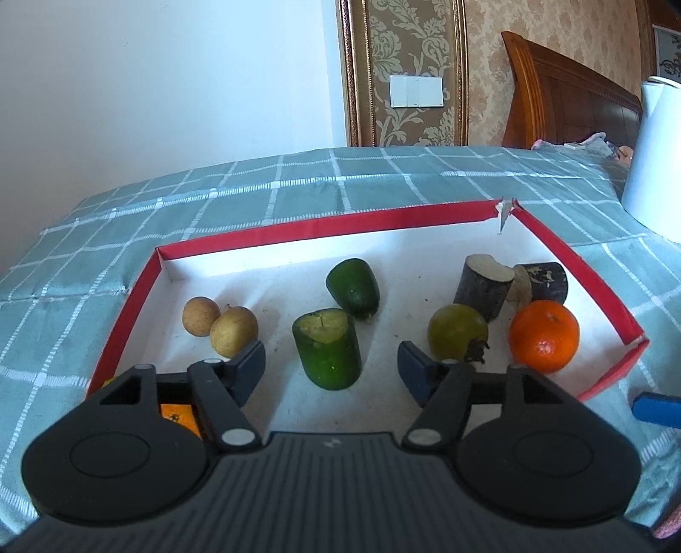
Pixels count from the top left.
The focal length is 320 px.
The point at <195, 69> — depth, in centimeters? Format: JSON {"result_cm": 61.5}
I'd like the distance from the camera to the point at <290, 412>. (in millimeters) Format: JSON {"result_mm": 150}
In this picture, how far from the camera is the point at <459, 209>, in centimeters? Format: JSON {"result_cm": 26.3}
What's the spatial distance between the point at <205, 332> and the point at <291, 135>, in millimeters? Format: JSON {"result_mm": 722}
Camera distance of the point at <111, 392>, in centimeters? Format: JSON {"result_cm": 7.0}
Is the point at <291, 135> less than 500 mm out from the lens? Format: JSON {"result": false}
